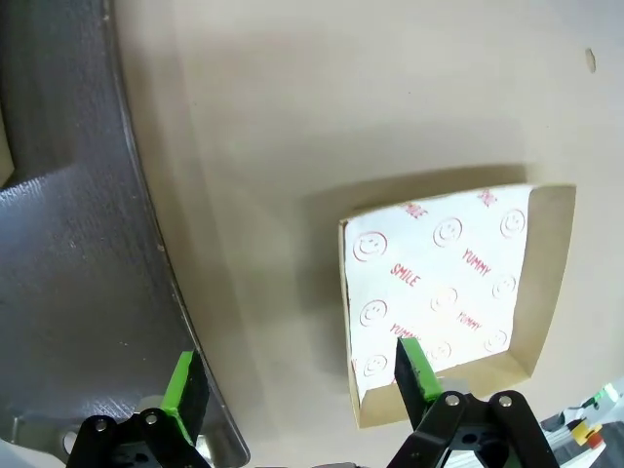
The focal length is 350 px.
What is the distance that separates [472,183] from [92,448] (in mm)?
205

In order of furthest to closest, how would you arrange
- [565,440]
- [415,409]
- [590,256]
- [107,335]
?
[565,440] > [590,256] > [107,335] > [415,409]

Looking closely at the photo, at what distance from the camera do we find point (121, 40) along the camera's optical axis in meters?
0.132

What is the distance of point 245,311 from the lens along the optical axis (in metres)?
0.198

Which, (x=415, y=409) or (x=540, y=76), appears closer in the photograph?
(x=415, y=409)

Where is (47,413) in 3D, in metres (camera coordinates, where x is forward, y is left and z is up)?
(0.223, 0.225, -0.151)

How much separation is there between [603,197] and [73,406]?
1.440 feet

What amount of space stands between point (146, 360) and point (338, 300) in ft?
0.416

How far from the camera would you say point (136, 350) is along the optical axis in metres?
0.197

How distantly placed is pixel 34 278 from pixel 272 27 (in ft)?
0.639

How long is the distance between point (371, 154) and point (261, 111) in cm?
5.7

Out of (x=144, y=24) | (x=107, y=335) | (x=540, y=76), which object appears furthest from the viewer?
(x=107, y=335)

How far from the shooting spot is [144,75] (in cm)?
14.2

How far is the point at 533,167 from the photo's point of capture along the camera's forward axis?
181 mm

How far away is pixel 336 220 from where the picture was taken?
0.594 ft

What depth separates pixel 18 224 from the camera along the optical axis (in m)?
0.156

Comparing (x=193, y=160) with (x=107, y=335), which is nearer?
(x=193, y=160)

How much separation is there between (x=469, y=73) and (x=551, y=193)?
0.081m

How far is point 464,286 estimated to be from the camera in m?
0.199

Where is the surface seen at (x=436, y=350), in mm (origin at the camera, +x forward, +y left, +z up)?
(219, -88, -73)

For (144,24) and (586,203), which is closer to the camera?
(144,24)

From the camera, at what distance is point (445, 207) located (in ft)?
0.563

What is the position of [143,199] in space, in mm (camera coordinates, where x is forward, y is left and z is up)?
(159, 78, 20)
